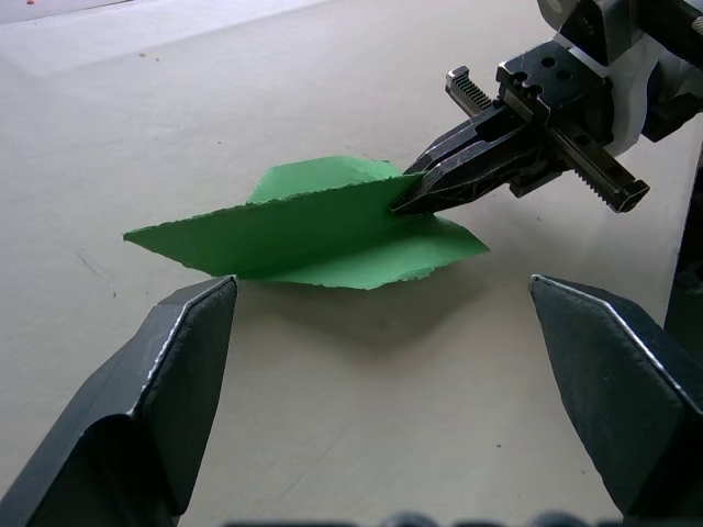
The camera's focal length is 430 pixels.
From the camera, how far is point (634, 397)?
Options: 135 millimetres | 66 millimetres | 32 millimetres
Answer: 66 millimetres
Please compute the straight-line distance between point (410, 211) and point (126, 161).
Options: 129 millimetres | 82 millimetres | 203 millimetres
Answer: 129 millimetres
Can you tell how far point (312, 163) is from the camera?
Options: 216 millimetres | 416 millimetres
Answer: 216 millimetres
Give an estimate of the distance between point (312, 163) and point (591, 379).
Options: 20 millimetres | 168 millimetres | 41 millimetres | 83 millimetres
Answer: 168 millimetres
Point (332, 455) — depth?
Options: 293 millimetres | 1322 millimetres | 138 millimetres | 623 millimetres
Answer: 138 millimetres
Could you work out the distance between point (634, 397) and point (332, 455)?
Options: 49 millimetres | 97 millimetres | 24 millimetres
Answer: 97 millimetres
